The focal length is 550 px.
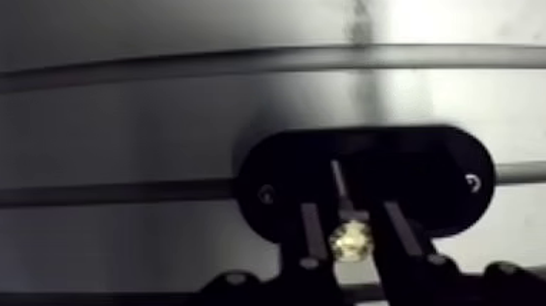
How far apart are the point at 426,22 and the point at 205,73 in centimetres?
8.9

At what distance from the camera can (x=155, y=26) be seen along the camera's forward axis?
204 mm

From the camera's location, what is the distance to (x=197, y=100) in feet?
0.692

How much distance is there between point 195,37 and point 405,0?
8.2 cm

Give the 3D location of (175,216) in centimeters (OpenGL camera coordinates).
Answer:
(-4.0, -2.6, -22.1)

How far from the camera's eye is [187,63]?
0.694 feet

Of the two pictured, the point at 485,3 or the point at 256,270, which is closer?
the point at 485,3

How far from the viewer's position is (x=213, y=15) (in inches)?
8.01

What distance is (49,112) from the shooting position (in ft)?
0.690

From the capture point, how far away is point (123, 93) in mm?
210

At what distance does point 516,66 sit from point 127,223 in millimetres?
176

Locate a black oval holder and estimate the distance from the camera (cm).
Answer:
[438,170], 20.6 cm

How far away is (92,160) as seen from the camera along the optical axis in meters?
0.215

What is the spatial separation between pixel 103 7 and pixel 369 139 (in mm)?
115

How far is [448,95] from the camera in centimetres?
21.2

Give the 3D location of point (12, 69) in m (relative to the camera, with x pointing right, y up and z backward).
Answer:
(-0.106, 0.035, -0.205)
